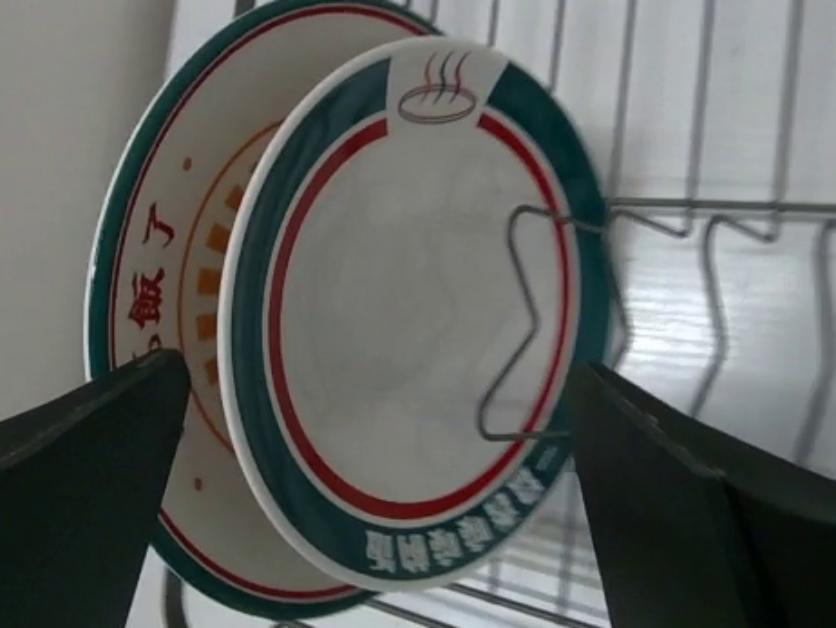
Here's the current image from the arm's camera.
With 4 cm more along my pointing direction, would I still be short of the plate near (375, 306)? Answer yes or no.
Yes
